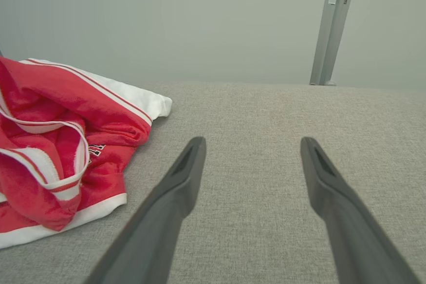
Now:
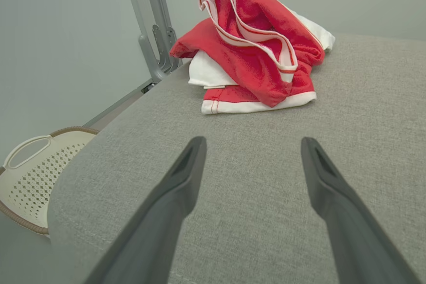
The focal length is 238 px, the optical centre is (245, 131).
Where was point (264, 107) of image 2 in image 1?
[49, 232]
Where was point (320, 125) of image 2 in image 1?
hidden
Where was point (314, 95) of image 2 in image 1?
[121, 199]
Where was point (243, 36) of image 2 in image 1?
[20, 130]
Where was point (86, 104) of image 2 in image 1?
out of view
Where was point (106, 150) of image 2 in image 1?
out of view
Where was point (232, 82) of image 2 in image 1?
[5, 198]
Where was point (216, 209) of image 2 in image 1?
out of view
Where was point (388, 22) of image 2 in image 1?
[252, 60]
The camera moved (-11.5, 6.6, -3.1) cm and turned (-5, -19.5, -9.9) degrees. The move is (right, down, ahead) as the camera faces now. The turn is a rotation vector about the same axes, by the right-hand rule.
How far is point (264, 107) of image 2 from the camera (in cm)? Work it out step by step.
In image 1: (49, 232)
Lens distortion: too large to triangulate
Depth by eye ~ 26.0 cm
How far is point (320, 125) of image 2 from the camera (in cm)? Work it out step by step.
In image 1: hidden, so can't triangulate
Depth by eye ~ 23.9 cm
